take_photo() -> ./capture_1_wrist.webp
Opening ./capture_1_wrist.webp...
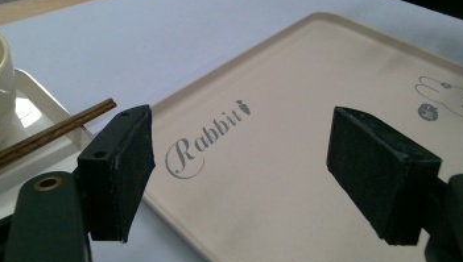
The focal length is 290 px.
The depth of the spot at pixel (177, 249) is 0.17 metres.
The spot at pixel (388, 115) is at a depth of 0.29 metres.
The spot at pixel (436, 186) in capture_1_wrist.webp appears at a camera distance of 0.07 metres.
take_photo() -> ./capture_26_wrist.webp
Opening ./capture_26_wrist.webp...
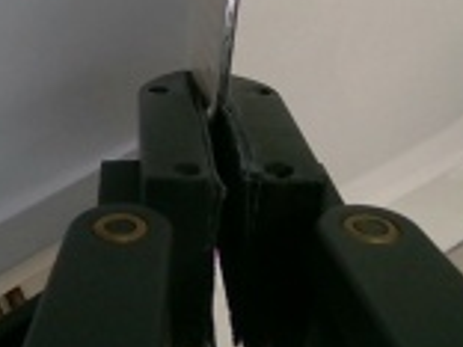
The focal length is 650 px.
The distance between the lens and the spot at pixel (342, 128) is 0.17 metres.
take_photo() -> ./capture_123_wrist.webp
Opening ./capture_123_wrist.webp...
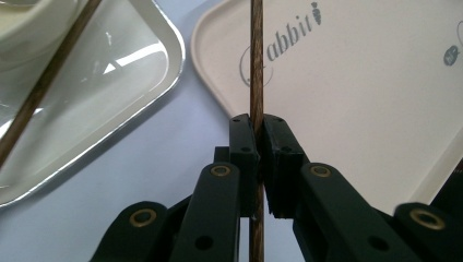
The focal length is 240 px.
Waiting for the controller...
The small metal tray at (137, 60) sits 0.16 metres from the camera.
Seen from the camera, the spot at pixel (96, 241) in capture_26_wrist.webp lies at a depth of 0.07 metres.
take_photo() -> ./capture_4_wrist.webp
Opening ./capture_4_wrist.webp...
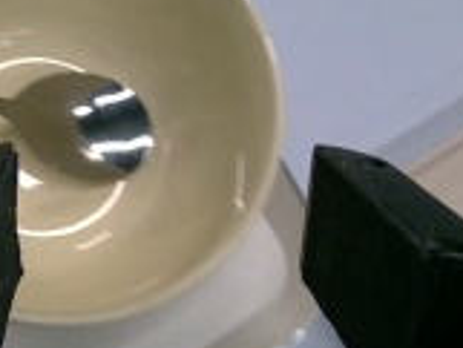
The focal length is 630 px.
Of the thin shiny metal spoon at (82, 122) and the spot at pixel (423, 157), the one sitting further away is the spot at pixel (423, 157).
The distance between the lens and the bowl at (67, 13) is 0.20 metres.
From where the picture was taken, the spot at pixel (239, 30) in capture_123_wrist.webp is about 0.18 metres away.
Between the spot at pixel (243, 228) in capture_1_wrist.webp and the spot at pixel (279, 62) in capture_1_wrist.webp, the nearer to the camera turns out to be the spot at pixel (243, 228) in capture_1_wrist.webp.
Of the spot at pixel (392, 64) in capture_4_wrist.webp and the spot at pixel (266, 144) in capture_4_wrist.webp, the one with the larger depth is the spot at pixel (392, 64) in capture_4_wrist.webp.
